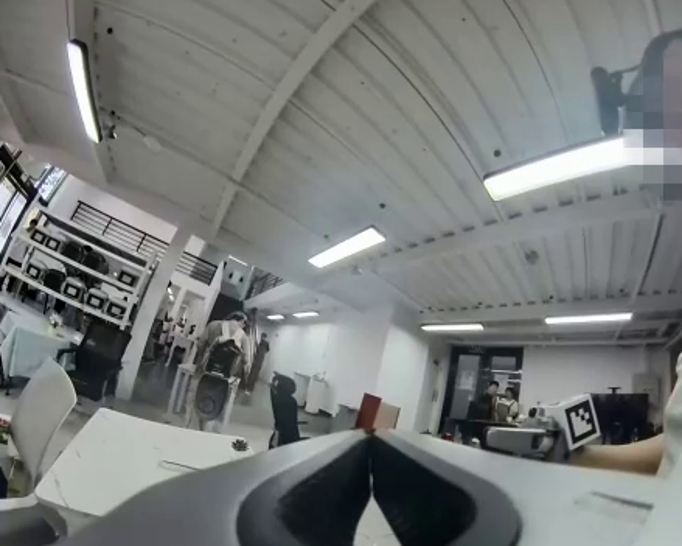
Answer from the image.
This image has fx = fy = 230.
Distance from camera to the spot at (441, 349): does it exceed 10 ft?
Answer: yes
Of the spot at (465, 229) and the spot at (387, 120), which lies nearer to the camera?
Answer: the spot at (387, 120)
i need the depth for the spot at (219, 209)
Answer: ~9.5 ft
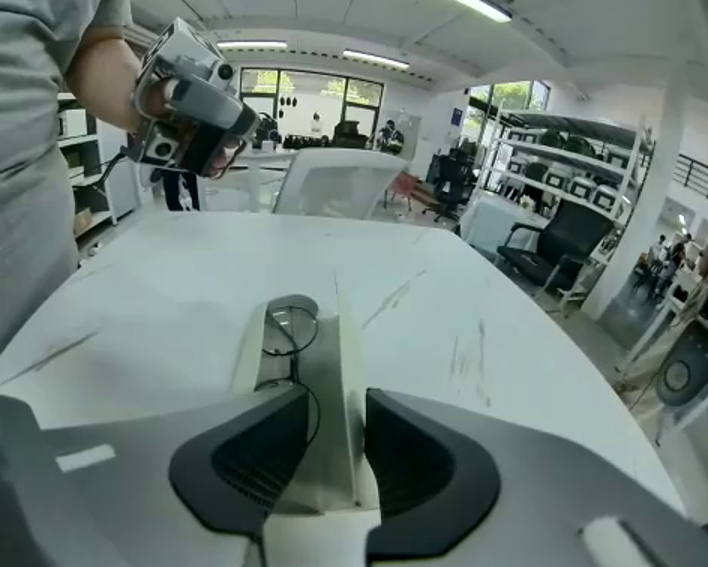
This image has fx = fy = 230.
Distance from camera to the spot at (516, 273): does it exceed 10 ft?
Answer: no
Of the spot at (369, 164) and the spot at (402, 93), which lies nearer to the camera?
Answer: the spot at (369, 164)
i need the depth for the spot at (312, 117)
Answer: ~15.7 ft
